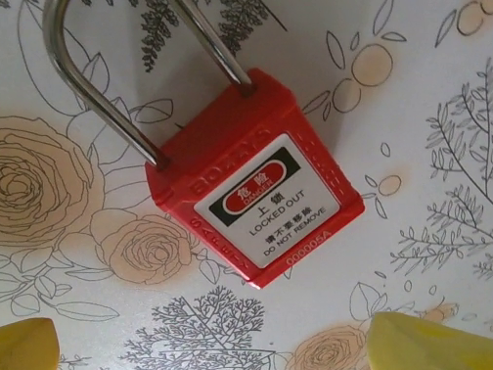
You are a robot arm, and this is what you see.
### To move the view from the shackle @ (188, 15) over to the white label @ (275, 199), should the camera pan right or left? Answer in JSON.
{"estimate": "right"}

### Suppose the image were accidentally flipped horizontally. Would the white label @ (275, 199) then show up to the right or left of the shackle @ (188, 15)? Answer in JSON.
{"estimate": "left"}

